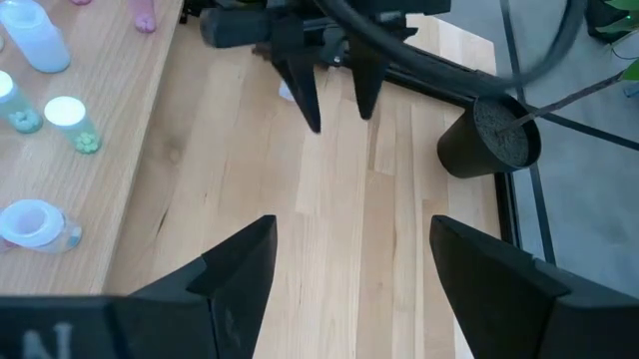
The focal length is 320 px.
<question>If someone blew on the bottle seen at (36, 35) from the side facing the middle of the photo, which way would it drift in the image, right or left?</question>
<answer>Left.</answer>
<question>To separate the bottle seen at (36, 35) from the gripper, is it good advice to move the bottle seen at (36, 35) toward the camera image's left?</question>
<answer>Yes.</answer>
